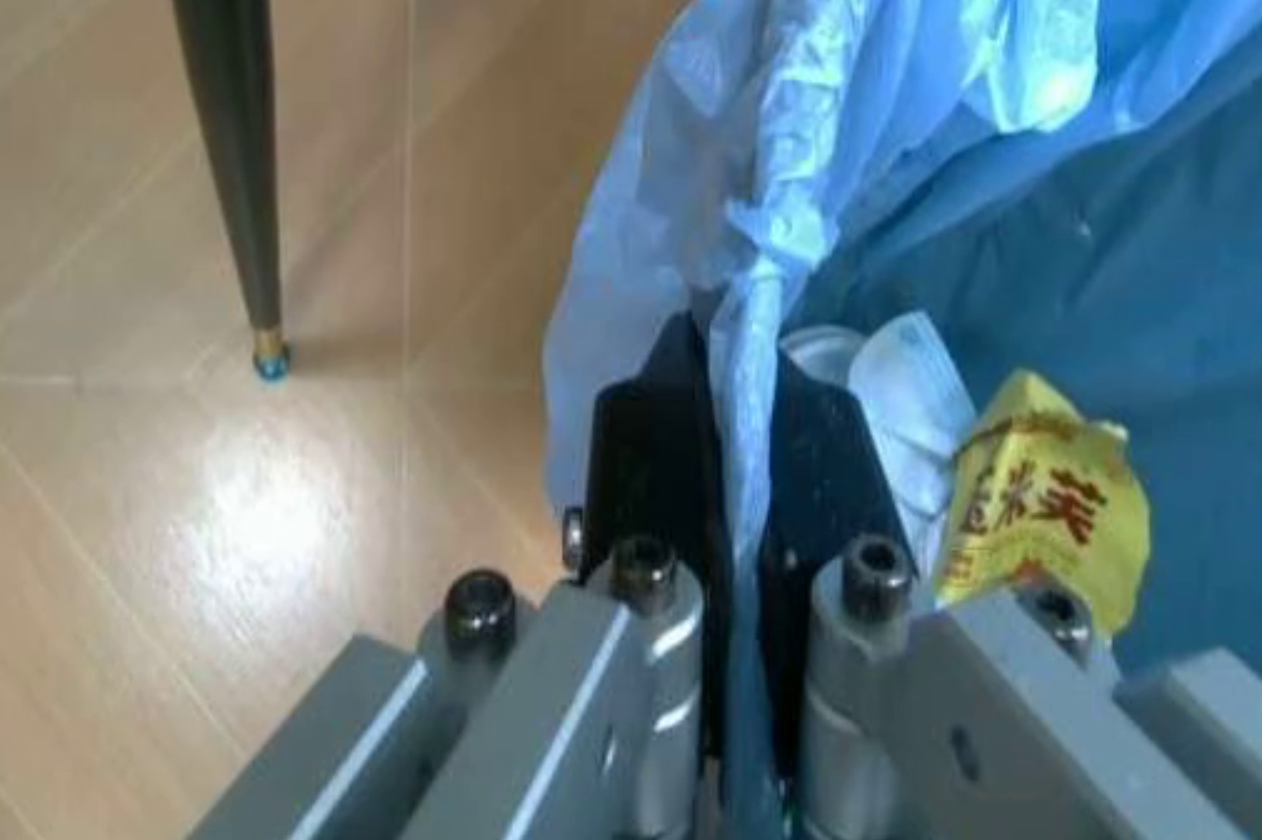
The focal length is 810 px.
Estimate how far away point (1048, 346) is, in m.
0.232
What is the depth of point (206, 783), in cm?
69.0
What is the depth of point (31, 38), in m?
0.756
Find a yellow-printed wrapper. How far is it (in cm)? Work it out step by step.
Location: (1048, 498)
Opposite edges: (955, 482), (1147, 519)
Size in the image = √((1147 − 955)² + (519 − 482)²) = 196 px
True size ≈ 5.2 cm
Distance = focal length × true size / size in the image = 810 × 5.2 / 196 = 21.5 cm
